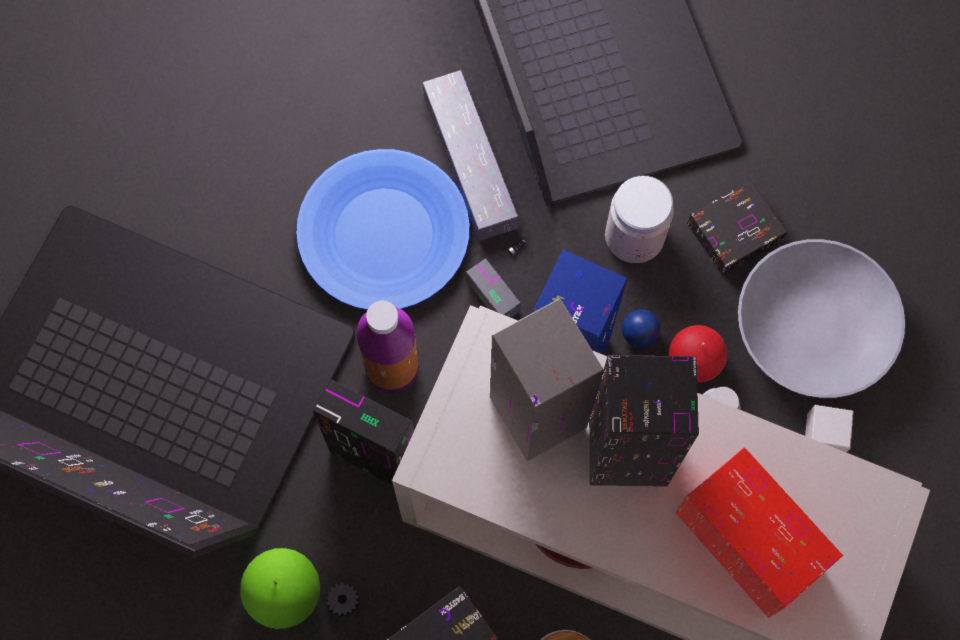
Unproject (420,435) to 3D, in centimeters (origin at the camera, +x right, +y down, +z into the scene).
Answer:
(-5.5, 10.7, 138.5)

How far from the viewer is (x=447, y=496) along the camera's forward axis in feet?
4.489

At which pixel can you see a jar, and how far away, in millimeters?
(639, 219), 1564 millimeters

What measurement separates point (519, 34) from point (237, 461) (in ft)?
1.919

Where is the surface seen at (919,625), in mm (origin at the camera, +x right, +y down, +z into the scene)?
(450, 313, 1537)

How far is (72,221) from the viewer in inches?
65.27

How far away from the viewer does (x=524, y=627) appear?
1.535m

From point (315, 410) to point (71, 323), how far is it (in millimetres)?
358

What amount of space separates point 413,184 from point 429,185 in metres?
0.019

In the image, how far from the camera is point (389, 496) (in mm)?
1577

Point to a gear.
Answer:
[347, 604]

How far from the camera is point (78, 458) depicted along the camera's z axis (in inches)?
59.53

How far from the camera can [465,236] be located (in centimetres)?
164.6

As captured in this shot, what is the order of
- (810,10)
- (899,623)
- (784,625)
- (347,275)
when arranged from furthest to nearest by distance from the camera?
(810,10), (347,275), (899,623), (784,625)

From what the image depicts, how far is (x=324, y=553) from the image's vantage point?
155.8 centimetres

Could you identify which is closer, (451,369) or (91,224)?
(451,369)

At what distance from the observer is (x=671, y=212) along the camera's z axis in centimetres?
156.9

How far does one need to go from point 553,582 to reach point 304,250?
1.471 feet

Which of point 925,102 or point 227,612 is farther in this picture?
point 925,102
